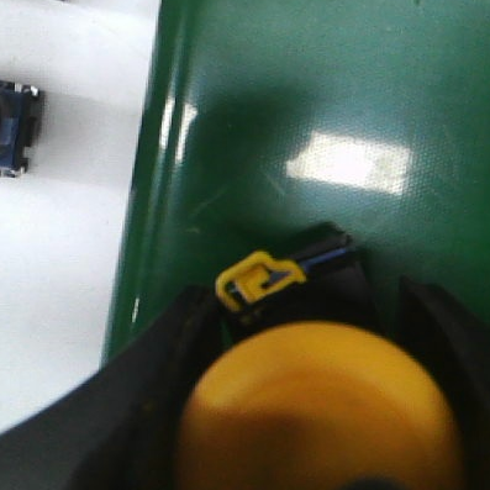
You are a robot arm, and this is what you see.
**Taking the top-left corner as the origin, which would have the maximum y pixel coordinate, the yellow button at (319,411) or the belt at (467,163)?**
The yellow button

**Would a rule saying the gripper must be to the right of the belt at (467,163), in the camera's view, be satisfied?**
No

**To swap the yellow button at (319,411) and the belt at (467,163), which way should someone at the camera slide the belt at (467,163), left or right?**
Left

